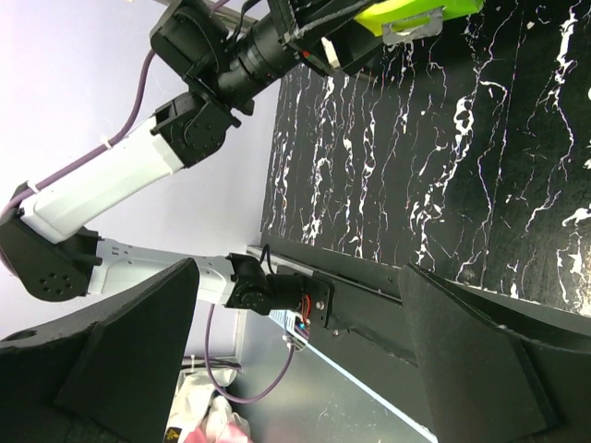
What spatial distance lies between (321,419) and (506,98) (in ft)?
1.65

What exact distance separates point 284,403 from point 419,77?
23.01 inches

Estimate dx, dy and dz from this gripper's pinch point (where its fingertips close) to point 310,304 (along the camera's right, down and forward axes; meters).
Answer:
(0.021, 0.114, 0.465)

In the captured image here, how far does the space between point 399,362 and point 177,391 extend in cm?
65.1

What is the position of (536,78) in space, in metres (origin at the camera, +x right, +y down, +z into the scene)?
(0.217, -0.135, 0.328)

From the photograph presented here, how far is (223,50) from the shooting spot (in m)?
0.36

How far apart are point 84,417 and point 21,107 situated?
2.712ft

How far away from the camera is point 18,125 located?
0.69 meters

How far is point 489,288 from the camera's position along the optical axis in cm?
34.6

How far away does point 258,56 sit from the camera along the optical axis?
0.36m

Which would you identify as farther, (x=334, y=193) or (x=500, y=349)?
(x=334, y=193)

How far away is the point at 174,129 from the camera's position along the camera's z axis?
1.256 feet

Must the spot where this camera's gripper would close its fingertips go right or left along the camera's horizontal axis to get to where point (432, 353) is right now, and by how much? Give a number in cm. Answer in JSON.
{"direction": "right", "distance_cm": 4.3}

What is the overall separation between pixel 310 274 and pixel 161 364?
1.728 ft

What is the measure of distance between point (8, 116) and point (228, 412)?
2.462ft

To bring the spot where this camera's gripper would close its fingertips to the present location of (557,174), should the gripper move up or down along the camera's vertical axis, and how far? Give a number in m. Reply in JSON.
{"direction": "up", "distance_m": 0.062}

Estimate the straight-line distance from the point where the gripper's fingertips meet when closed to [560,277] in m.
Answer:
0.26

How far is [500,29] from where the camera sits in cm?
36.5

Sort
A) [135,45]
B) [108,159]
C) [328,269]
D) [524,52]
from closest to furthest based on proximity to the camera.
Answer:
[524,52], [108,159], [328,269], [135,45]

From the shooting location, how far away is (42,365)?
62mm

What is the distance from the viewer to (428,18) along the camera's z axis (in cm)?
28.7

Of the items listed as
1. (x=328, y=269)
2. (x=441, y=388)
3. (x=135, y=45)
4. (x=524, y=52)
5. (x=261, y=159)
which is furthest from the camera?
(x=261, y=159)

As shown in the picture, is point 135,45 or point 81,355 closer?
point 81,355

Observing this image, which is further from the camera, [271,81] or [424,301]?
[271,81]

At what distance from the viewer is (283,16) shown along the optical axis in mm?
312

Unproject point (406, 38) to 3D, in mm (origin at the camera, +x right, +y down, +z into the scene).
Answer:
(92, -160, 306)

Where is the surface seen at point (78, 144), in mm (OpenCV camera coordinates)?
(-452, -166, 735)
